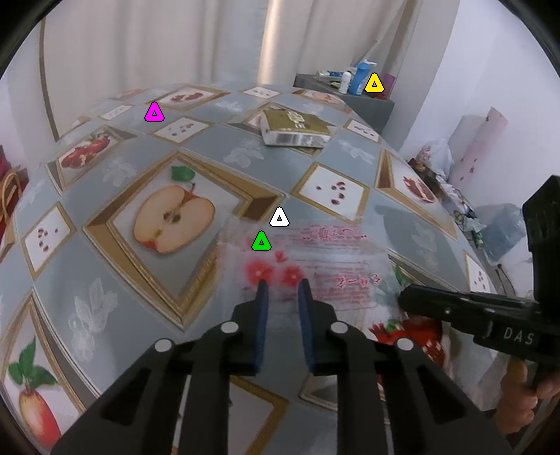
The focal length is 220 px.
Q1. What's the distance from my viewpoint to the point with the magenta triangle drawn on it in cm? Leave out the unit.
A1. 26.5

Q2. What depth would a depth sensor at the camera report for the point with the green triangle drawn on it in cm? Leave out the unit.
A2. 15.3

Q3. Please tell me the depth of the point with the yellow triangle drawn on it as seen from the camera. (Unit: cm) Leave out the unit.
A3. 86.6

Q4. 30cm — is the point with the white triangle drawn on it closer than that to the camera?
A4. yes

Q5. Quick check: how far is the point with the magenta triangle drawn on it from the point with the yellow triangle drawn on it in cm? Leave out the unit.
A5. 112.7

